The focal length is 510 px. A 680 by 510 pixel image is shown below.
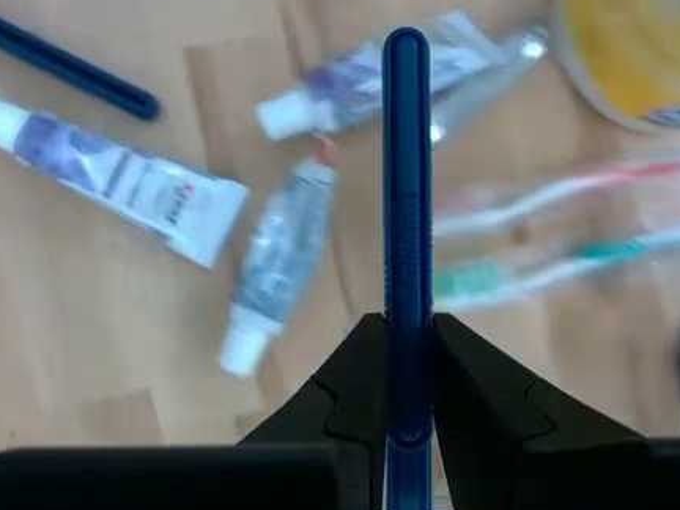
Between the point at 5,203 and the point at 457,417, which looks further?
the point at 5,203

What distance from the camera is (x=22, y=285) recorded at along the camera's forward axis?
0.693ft

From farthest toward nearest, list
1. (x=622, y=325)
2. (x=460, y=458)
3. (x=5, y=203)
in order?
(x=622, y=325) > (x=5, y=203) > (x=460, y=458)

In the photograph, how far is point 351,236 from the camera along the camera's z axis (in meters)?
0.221

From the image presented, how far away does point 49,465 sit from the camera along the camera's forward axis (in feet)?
0.119

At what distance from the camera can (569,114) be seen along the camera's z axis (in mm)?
227

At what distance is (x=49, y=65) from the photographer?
0.664 ft

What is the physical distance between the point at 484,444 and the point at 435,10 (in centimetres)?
20.3

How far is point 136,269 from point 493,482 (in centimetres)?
18.2

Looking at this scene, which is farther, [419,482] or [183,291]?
[183,291]

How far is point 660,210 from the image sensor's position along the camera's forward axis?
0.758ft

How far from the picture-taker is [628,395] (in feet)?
0.762

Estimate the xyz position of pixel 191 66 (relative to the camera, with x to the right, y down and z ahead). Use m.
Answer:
(-0.061, -0.077, 0.214)

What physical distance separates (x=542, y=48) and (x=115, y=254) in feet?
0.666

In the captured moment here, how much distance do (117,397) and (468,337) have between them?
0.572 ft

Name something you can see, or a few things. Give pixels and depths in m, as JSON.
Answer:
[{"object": "slim blue-handled razor", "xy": [405, 180], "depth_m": 0.100}]

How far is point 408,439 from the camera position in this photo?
0.097 m

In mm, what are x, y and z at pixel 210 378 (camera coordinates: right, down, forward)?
(-54, 52, 218)
